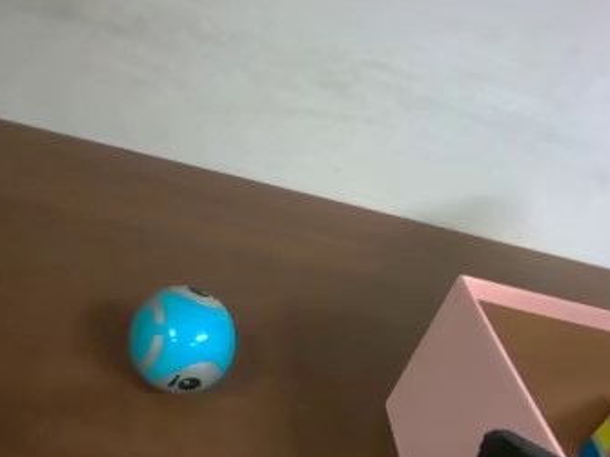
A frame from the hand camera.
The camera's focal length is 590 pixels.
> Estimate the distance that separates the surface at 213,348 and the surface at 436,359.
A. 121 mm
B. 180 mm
A. 121 mm
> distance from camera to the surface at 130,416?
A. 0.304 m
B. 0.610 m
A. 0.304 m
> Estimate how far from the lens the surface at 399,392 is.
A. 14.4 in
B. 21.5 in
A. 14.4 in
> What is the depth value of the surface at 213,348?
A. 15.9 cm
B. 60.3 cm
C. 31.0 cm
C. 31.0 cm
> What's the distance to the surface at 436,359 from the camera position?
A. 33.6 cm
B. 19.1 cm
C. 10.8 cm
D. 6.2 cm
A. 33.6 cm
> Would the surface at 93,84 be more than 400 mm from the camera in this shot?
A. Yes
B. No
A. Yes
